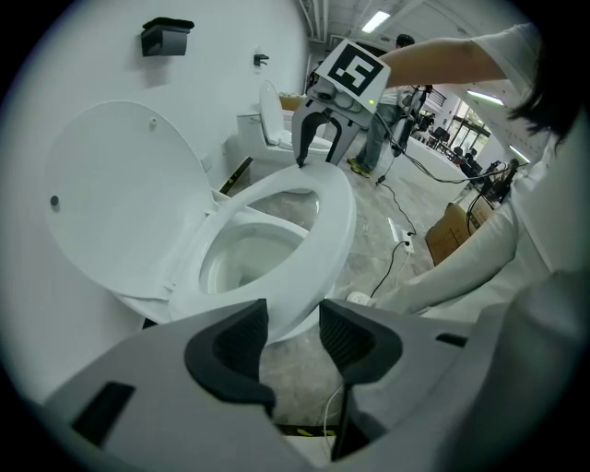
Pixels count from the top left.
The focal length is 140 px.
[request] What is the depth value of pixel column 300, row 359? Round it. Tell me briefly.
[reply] Pixel column 300, row 359 sits 52 cm from the camera.
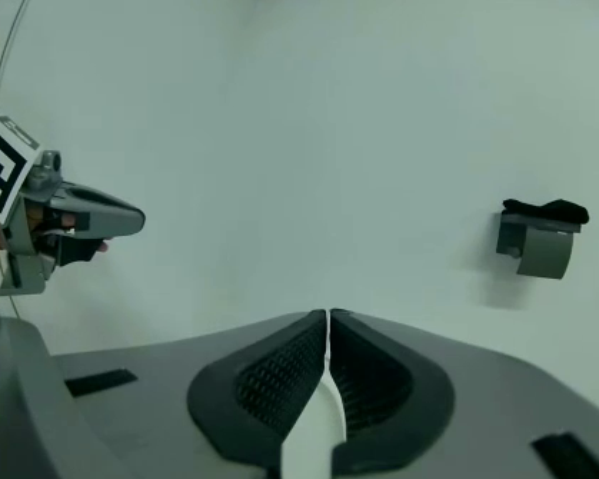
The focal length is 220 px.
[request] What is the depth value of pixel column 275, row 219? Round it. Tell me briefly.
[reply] Pixel column 275, row 219 sits 71 cm from the camera.
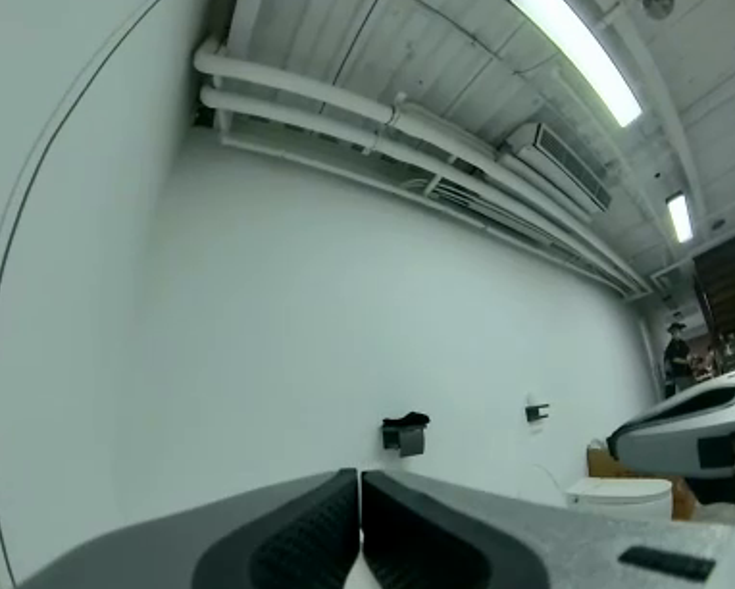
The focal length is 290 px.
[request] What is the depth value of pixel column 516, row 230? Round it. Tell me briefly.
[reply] Pixel column 516, row 230 sits 275 cm from the camera.
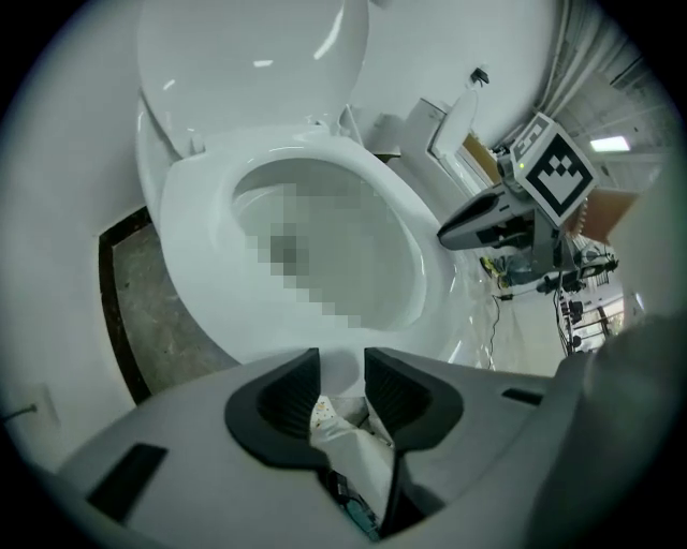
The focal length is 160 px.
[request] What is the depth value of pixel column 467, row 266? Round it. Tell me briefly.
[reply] Pixel column 467, row 266 sits 120 cm from the camera.
